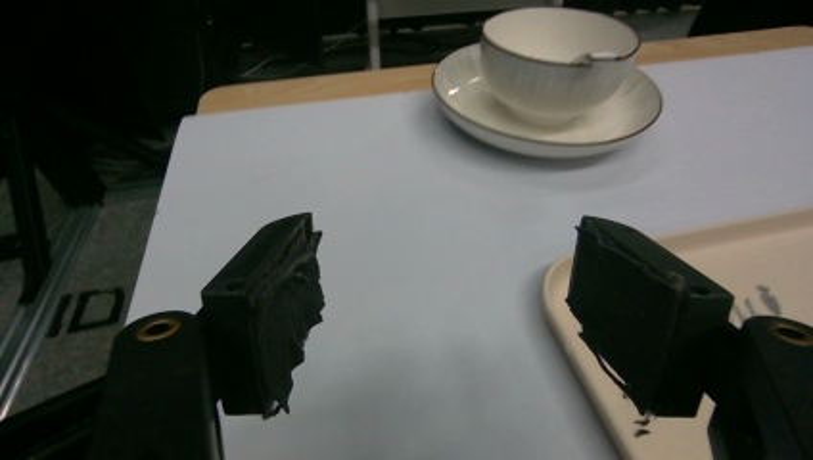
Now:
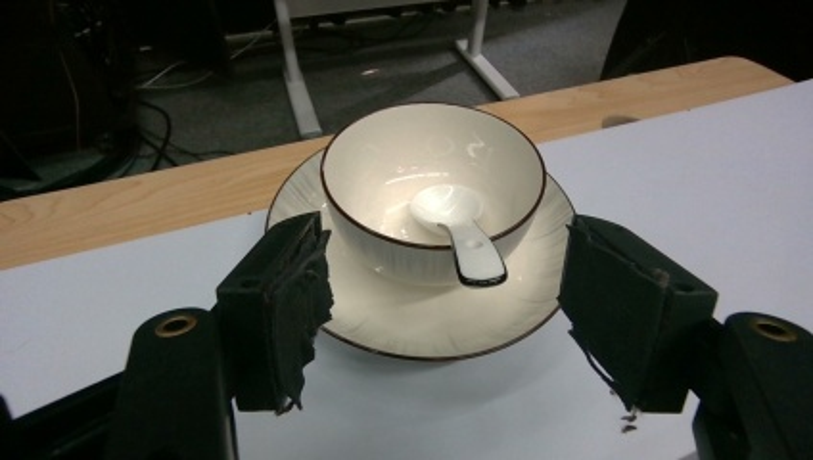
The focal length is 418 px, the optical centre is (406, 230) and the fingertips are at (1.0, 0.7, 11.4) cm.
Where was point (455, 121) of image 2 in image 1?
[570, 21]
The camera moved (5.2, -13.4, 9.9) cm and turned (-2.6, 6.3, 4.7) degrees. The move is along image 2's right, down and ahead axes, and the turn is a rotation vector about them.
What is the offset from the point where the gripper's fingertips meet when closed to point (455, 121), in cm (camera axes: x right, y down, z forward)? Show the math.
In image 1: (570, 21)
Lens distortion: small
Without the rotation = (570, 21) rotated by (2.6, -6.3, -4.7) degrees = (504, -6)
Disparity in y = -6 − 121 = -127 px
Pixels from centre = -6 − 230 = -236 px
Depth = (focal length × move down − pixels from centre × move ahead) ÷ disparity = (418 × (-13.4) − (-236) × 9.9) ÷ (-127) = (-5601.2 − (-2336.4)) ÷ (-127) = -3264.8 ÷ (-127) = 25.7 cm
Right of the camera = (x − centre x) × depth ÷ focal length = (455 − 406) × 25.7 ÷ 418 = 3.0 cm
Down from the camera = (y − centre y) × depth ÷ focal length = (121 − 230) × 25.7 ÷ 418 = -6.7 cm
From the fingertips = (right, down, depth) − fingertips = (3.0, -6.7, 25.7) − (1.0, 0.7, 11.4) = (2.0, -7.4, 14.3) cm
Is that point where the fingertips would close? no
